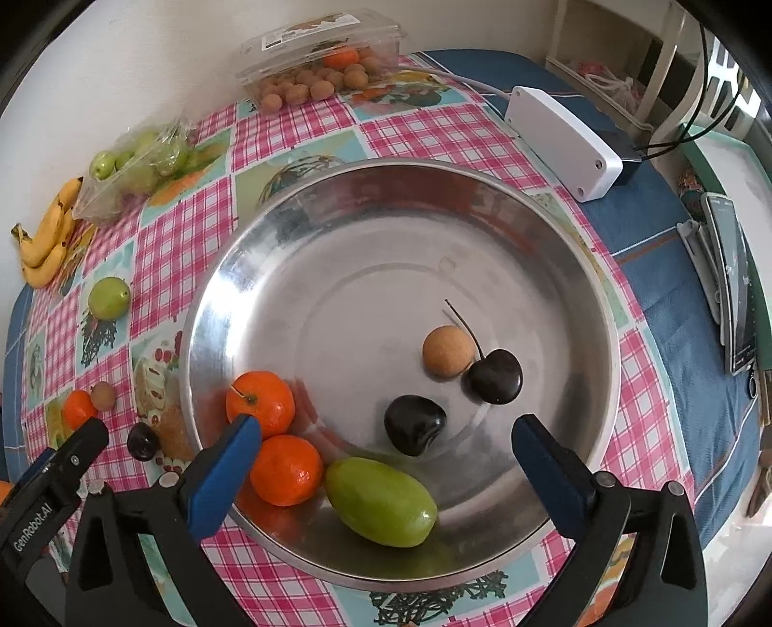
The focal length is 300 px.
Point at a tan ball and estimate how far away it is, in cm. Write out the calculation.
Location: (448, 347)
Opposite edges: (448, 325), (448, 378)
Size in the image = 378 − 325 = 53 px
Real size ≈ 2.6 cm
Depth = focal length × real size / size in the image = 300 × 2.6 / 53 = 14.7 cm
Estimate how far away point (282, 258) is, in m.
0.18
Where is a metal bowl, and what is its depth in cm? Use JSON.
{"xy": [328, 293], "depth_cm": 17.6}
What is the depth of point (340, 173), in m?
0.16
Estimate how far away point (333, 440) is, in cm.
15.1
